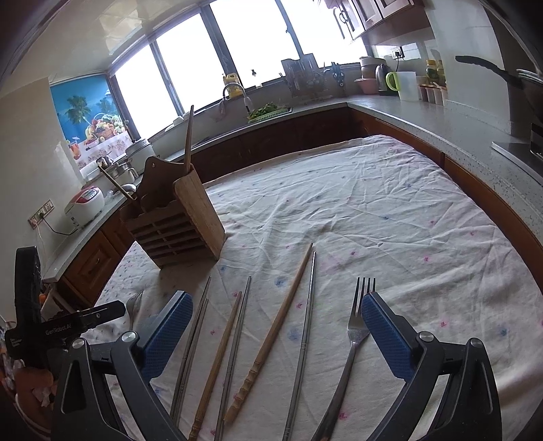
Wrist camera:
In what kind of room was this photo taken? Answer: It was taken in a kitchen.
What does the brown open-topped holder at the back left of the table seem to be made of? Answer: It seems to be made of wood.
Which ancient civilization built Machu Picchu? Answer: The Inca
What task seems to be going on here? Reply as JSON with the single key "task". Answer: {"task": "picking up and sorting long kitchen utensils on a table"}
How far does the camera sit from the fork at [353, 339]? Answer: It's roughly 0.16 metres from the lens.
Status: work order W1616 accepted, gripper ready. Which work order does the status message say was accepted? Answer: The accepted work order is W1616.
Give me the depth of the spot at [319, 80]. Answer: It's about 1.23 metres away.
